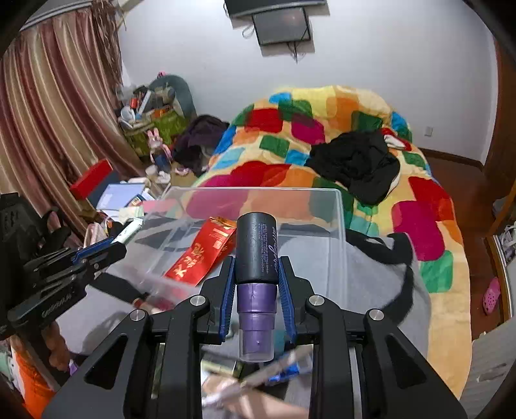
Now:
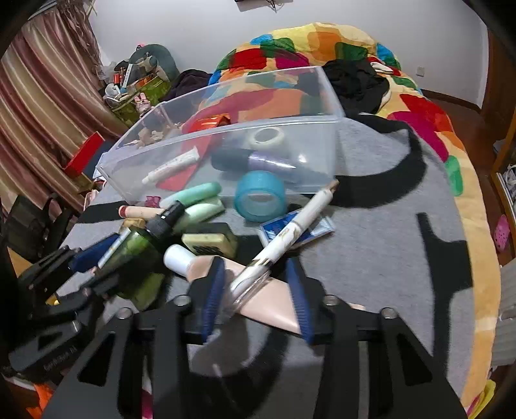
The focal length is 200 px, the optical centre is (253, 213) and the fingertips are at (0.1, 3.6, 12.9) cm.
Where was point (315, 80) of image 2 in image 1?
[331, 209]
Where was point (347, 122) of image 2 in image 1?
[352, 253]
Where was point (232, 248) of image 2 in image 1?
[237, 371]
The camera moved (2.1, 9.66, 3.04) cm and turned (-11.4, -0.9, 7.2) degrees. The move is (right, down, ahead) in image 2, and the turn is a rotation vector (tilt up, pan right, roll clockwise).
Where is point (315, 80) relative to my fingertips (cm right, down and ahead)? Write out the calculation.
In image 1: (331, 209)
Lens distortion: too large to triangulate
Depth by eye ≈ 20.5 cm
Right of the camera ≈ 8.0 cm
Down from the camera ≈ -17.1 cm
Offset = (right, down, depth) − fingertips = (8.0, -17.1, 20.5) − (0.1, 3.6, 12.9) = (7.9, -20.7, 7.6) cm
Between the fingers? no
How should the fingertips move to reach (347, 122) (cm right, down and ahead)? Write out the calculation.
In image 1: (352, 253)
Lens distortion: too large to triangulate
Depth by eye ≈ 20.2 cm
Right of the camera ≈ 11.3 cm
Down from the camera ≈ -11.0 cm
Offset = (right, down, depth) − fingertips = (11.3, -11.0, 20.2) − (0.1, 3.6, 12.9) = (11.2, -14.6, 7.3) cm
Between the fingers? no
